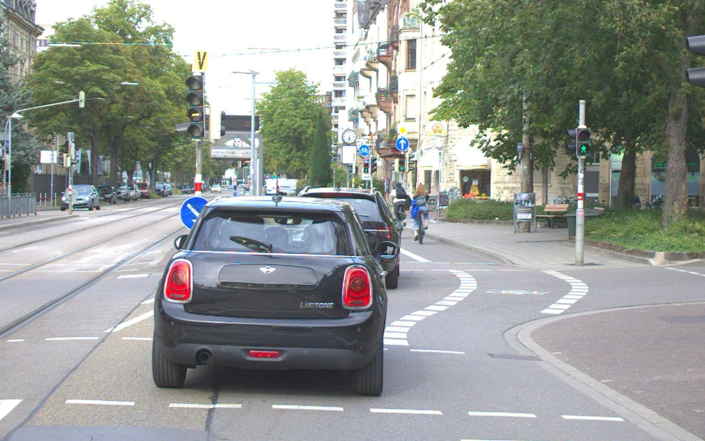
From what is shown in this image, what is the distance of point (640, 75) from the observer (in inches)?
1310

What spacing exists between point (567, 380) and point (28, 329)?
5.77 m

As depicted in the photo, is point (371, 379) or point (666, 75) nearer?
point (371, 379)

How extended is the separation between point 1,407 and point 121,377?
1.75 metres

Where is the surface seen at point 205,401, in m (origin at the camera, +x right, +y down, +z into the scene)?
(-1.04, 1.27, 10.51)

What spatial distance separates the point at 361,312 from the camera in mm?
10215

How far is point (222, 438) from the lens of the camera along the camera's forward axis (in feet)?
29.9

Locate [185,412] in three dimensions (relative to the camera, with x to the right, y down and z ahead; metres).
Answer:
(-1.12, 1.27, 9.96)

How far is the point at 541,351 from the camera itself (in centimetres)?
1503

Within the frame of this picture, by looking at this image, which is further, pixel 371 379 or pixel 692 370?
pixel 692 370

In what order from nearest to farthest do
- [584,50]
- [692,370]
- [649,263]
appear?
[692,370] → [649,263] → [584,50]

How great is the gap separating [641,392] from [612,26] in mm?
21114

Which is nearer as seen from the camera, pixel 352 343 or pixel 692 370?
pixel 352 343

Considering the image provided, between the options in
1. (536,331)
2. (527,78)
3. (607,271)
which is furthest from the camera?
(527,78)

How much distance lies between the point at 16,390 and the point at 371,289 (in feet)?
8.74

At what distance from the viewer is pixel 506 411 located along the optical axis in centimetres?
1069

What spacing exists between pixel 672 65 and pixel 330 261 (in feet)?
81.8

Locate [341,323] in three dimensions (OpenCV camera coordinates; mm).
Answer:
(-75, 699, 10215)

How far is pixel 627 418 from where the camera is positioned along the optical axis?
35.0 feet

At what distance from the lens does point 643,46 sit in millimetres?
35914

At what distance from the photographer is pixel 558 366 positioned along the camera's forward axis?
13665 mm

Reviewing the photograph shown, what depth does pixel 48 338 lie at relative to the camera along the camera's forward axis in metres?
14.3

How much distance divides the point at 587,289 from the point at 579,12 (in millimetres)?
11211
